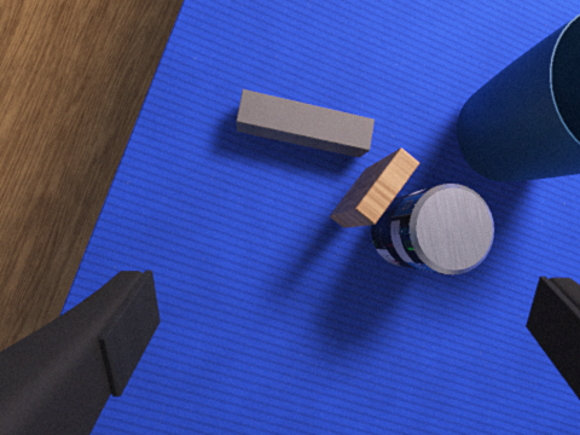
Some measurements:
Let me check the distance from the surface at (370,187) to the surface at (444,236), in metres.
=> 0.070 m
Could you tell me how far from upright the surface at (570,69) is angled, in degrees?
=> 3°
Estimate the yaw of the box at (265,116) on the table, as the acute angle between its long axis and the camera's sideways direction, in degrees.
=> 10°
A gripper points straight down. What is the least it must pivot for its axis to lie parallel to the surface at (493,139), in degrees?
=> 3°
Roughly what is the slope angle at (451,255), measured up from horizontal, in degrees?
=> 0°
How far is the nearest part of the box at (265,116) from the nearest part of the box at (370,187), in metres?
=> 0.013 m
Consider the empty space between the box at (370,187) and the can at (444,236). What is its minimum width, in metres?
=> 0.016 m
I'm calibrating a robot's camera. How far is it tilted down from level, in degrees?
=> 83°
